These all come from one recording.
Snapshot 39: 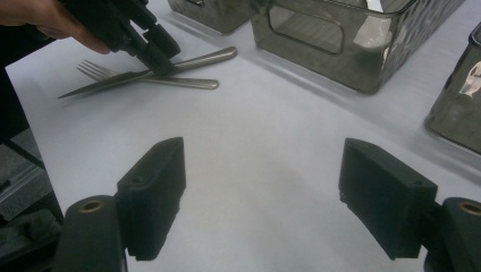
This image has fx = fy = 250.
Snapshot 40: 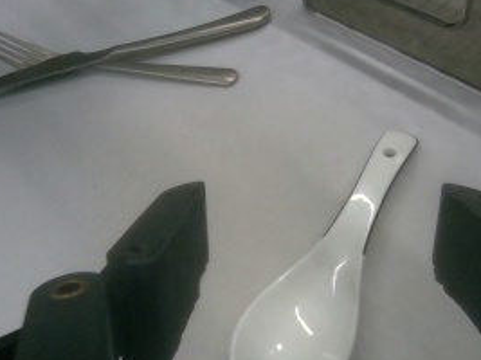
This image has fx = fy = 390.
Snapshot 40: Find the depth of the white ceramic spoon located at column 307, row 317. 15.0cm
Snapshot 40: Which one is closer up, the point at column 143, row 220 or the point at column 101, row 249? the point at column 143, row 220
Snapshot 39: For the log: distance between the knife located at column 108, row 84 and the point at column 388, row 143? 31.3cm
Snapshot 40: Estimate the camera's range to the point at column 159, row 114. 24.5cm
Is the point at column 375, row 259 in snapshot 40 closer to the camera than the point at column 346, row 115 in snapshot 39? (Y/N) Y
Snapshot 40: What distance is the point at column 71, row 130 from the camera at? 26.0cm
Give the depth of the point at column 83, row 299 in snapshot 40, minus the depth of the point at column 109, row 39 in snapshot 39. -16.0cm
